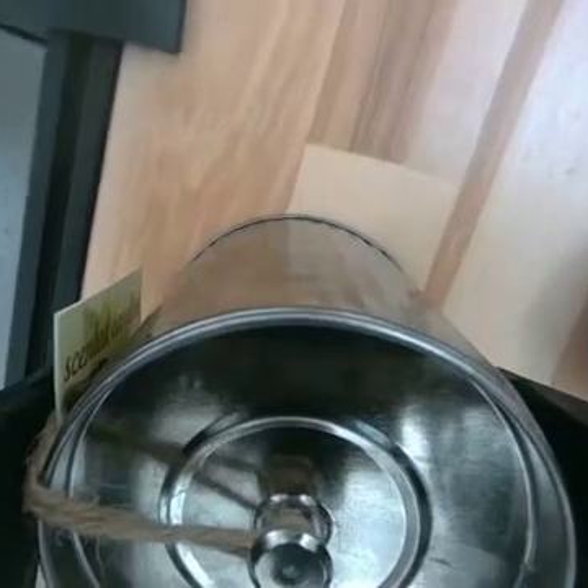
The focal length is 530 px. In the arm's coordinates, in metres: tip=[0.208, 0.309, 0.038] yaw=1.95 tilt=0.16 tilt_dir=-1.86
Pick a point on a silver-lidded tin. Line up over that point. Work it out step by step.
Silver-lidded tin: pixel (301, 405)
Where the gripper would land: (280, 385)
Offset right in the image ≈ 0.004 m
Offset up in the image ≈ 0.012 m (measured in the arm's xy plane; from this camera angle, the point appears below the landing spot)
Image right, in the arm's axes = (cos(yaw), sin(yaw)) = (cos(1.95), sin(1.95)) = (-0.370, 0.929)
Image up, in the arm's axes = (-sin(yaw), cos(yaw)) = (-0.929, -0.370)
Move = offset right × image right + offset up × image up = 0.004 × (-0.370, 0.929) + 0.012 × (-0.929, -0.370) = (-0.013, -0.001) m
Goal = tip + move = (0.208, 0.309) + (-0.013, -0.001) = (0.195, 0.308) m
Length of the move = √((-0.013)² + (-0.001)²) = 0.013 m
Lined up already (within 0.02 m)? 0.013 < 0.02, so yes
